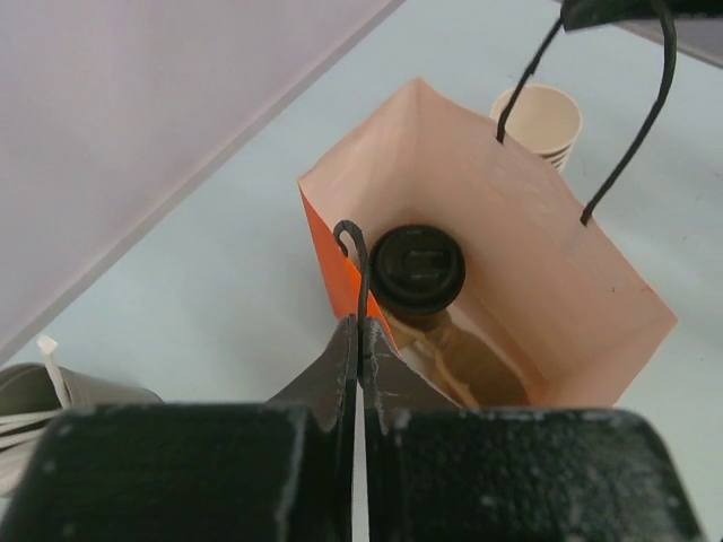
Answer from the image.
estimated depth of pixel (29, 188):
477 mm
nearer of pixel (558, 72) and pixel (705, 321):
pixel (705, 321)
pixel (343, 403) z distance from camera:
78 mm
